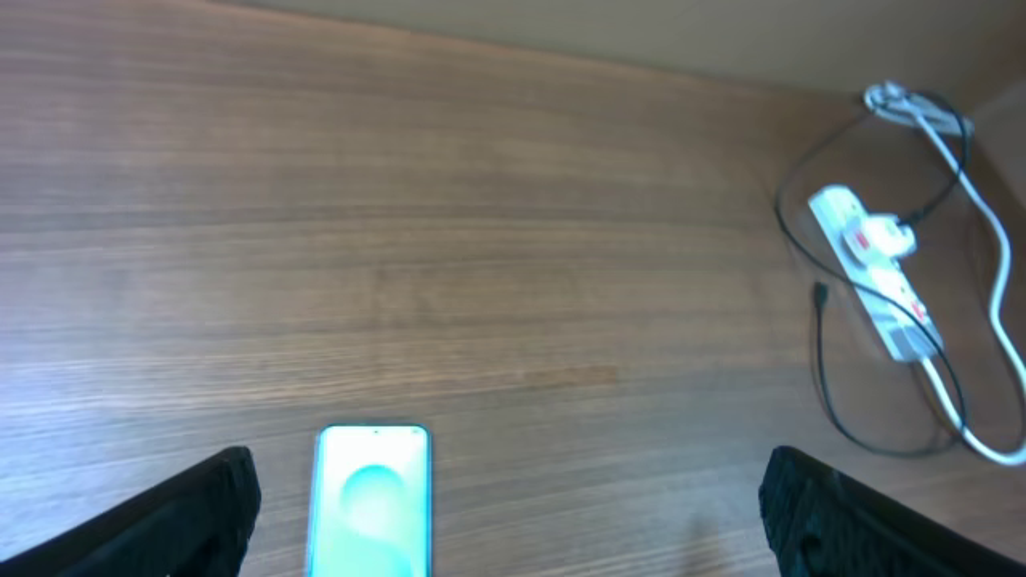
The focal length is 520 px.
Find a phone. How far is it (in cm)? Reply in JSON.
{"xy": [372, 462], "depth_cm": 33.1}
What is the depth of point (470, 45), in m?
0.555
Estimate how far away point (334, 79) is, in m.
0.476
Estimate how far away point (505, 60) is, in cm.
56.2
